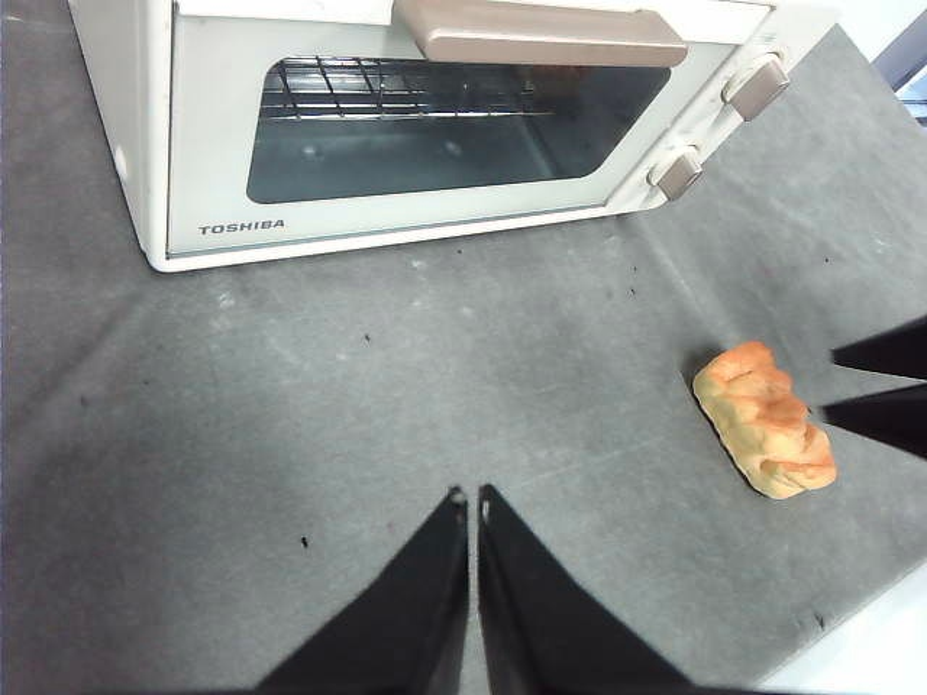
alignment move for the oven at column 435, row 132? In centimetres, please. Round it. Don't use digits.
Left by three centimetres, up by five centimetres.
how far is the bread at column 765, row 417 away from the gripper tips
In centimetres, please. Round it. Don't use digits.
Thirty-six centimetres.
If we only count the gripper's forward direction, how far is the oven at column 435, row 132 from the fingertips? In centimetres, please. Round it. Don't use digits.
Thirty-seven centimetres.
